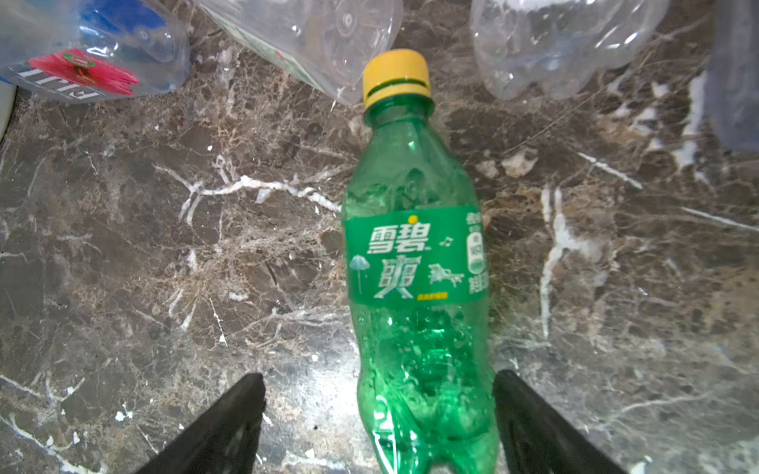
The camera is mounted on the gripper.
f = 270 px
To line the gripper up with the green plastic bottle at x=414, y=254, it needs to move 0.5 inches right.
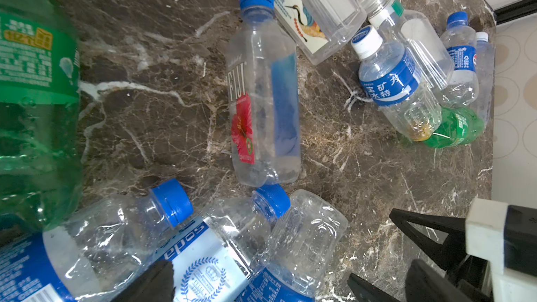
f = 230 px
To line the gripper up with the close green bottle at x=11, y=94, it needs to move 5.0 inches left.
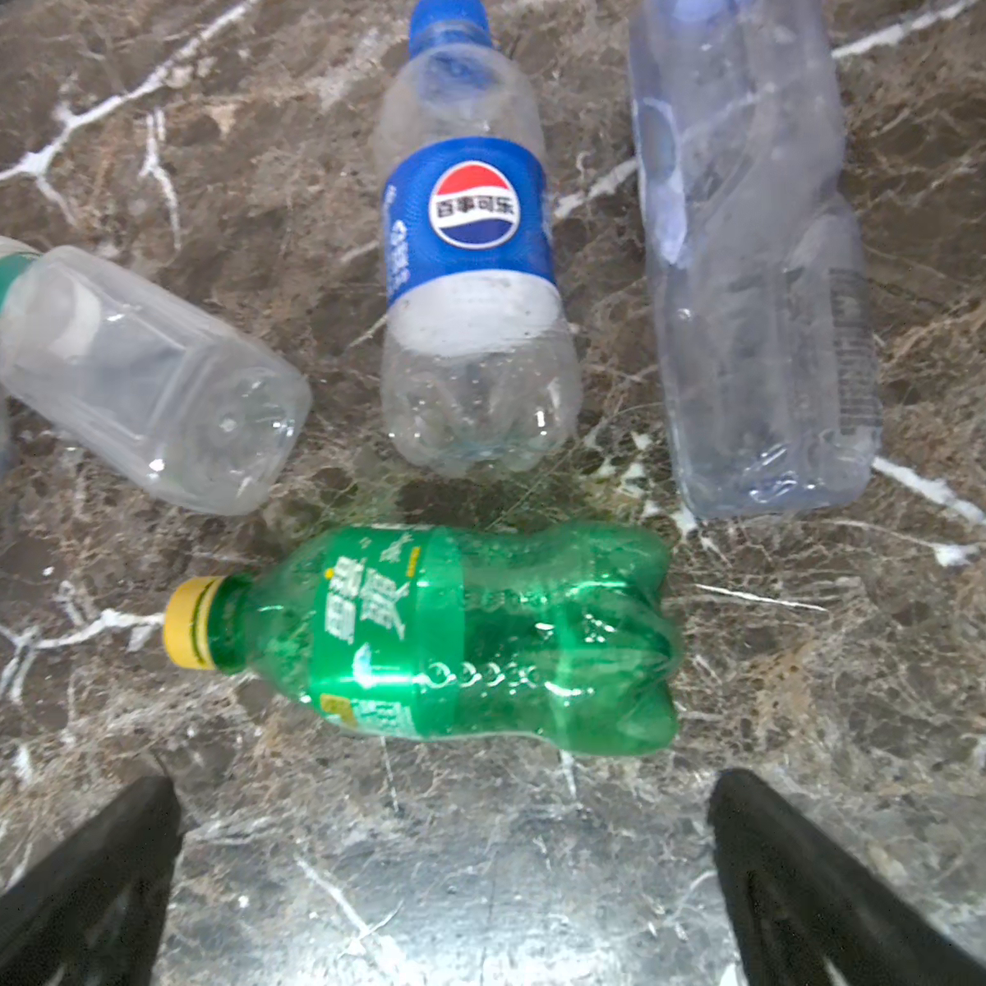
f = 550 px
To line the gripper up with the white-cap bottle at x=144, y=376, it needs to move 3.6 inches left.
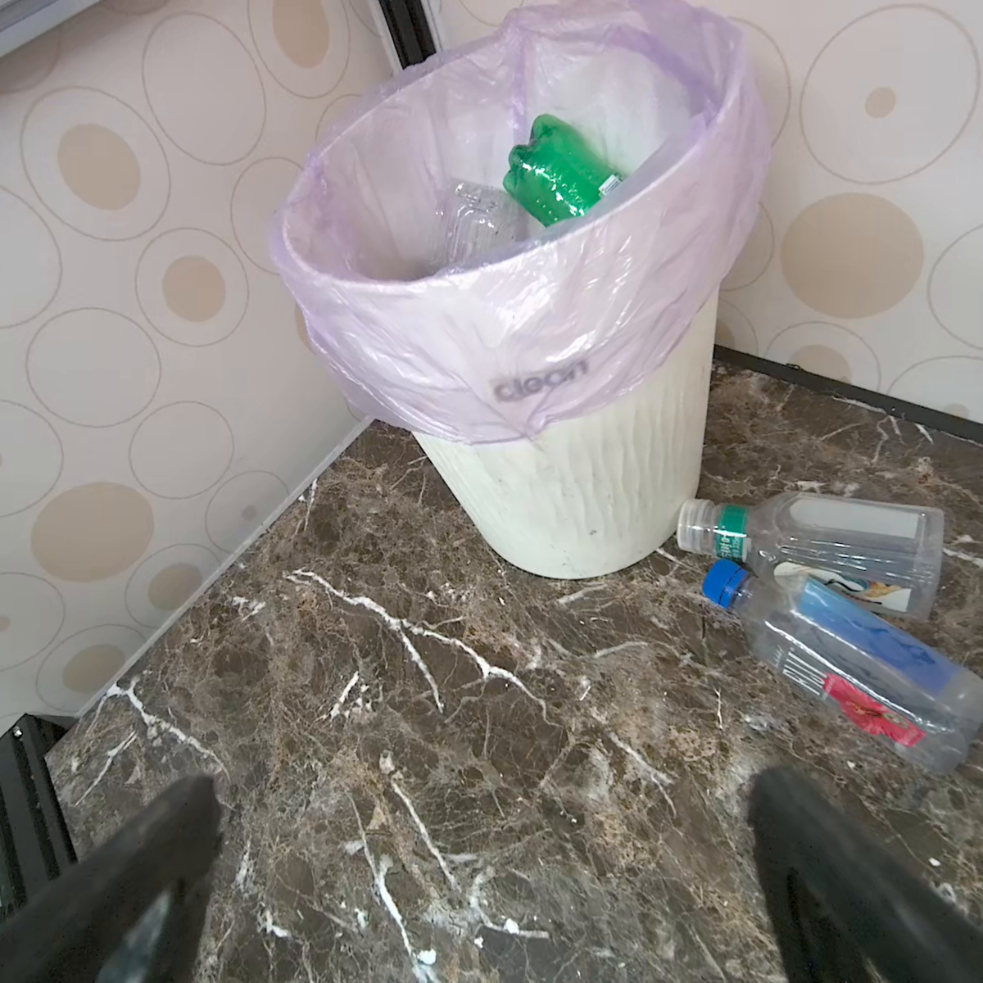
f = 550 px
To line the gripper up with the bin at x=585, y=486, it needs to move 2.7 inches right.
